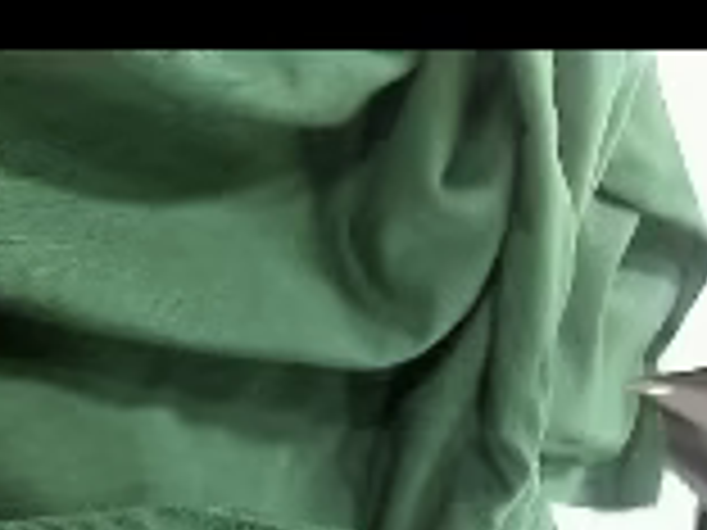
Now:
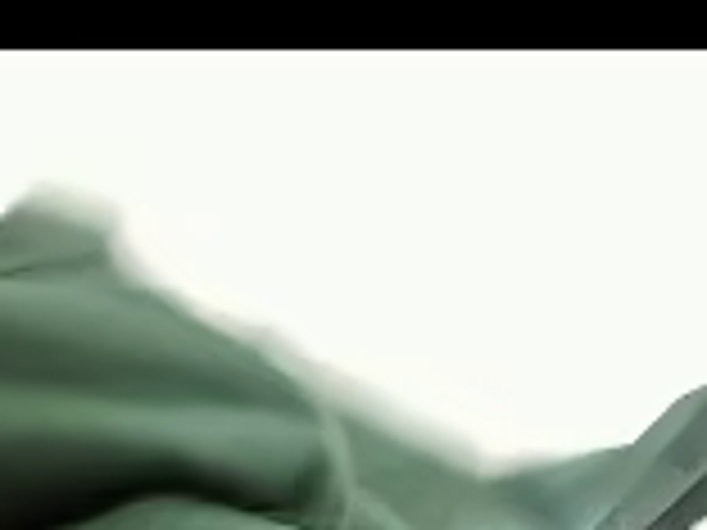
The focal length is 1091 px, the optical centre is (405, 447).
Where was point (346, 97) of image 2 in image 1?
out of view
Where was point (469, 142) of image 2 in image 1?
out of view
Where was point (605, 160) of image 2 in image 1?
out of view
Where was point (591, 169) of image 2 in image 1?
out of view
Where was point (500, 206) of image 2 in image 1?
out of view
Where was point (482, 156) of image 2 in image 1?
out of view
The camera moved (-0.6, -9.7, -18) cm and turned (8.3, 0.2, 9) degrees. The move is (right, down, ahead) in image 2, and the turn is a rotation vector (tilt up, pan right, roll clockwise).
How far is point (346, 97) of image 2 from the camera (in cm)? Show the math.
Same point in image 1: out of view, so can't triangulate
Depth by eye: about 46.3 cm
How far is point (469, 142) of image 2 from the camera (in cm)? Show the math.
Same point in image 1: out of view, so can't triangulate
Depth by eye: about 55.1 cm
